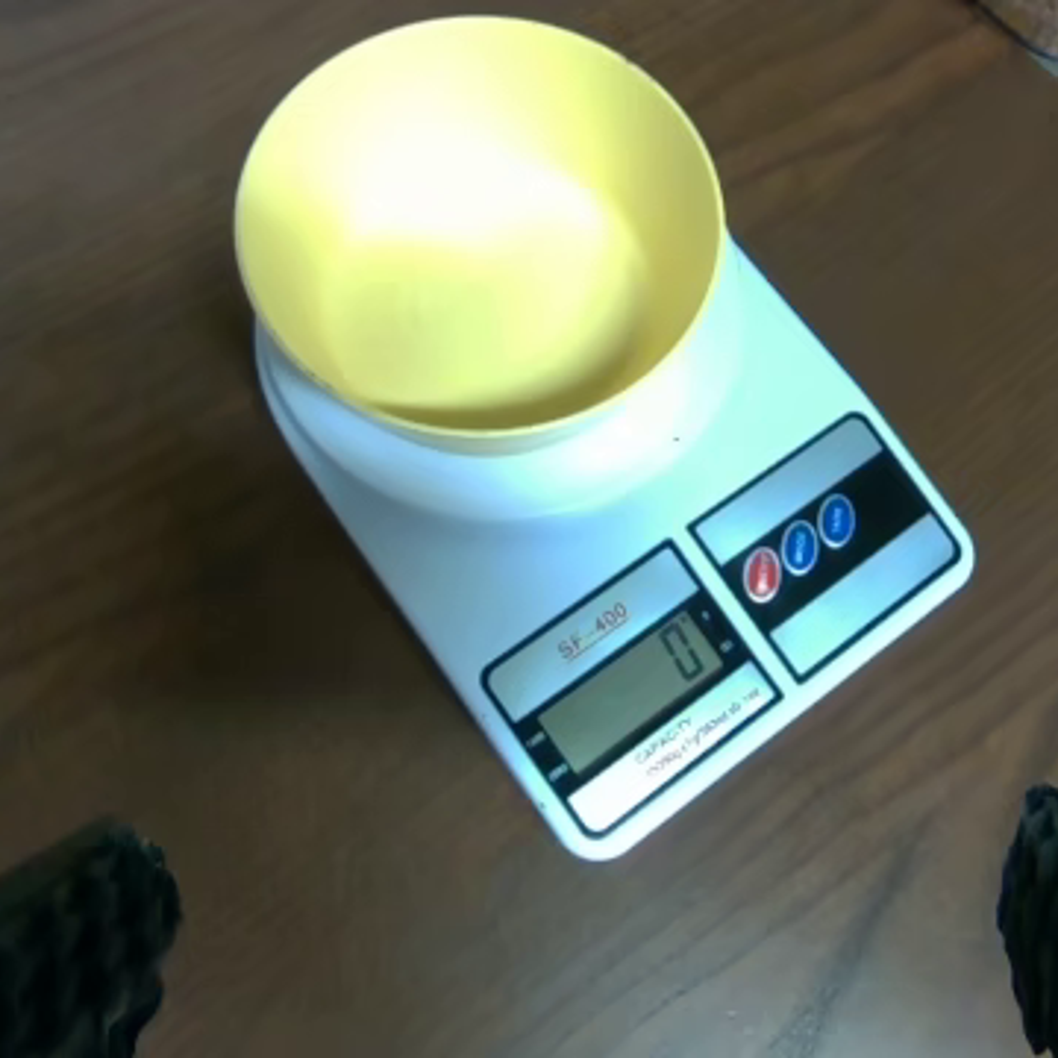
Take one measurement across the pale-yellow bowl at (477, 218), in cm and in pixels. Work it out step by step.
Physical size: about 11.7 cm
Opposite edges: (321, 382), (635, 68)
Apparent size = sqrt((635 - 321)^2 + (382 - 68)^2) = 444 px
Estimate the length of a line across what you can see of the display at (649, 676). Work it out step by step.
Physical size: about 5.1 cm
Opposite edges: (557, 745), (704, 637)
Apparent size = sqrt((704 - 557)^2 + (745 - 637)^2) = 182 px
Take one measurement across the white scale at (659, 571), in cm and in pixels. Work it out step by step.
Physical size: about 15.2 cm
Opposite edges: (407, 616), (804, 324)
Apparent size = sqrt((804 - 407)^2 + (616 - 324)^2) = 493 px
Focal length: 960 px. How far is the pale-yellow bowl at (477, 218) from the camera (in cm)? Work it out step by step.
Distance = focal length * physical size / apparent size = 960 * 11.7 / 444 = 25.3 cm
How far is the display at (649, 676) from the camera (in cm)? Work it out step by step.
Distance = focal length * physical size / apparent size = 960 * 5.1 / 182 = 26.9 cm
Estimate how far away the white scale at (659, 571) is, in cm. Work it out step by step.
Distance = focal length * physical size / apparent size = 960 * 15.2 / 493 = 29.6 cm
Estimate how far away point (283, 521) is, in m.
0.291
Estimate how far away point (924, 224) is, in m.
0.342
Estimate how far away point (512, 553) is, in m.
0.269
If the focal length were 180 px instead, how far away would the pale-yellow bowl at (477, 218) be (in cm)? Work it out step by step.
Distance = focal length * physical size / apparent size = 180 * 11.7 / 444 = 4.7 cm
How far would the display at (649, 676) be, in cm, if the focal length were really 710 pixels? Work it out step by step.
Distance = focal length * physical size / apparent size = 710 * 5.1 / 182 = 19.9 cm
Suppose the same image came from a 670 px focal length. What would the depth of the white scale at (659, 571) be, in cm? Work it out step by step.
Distance = focal length * physical size / apparent size = 670 * 15.2 / 493 = 20.7 cm
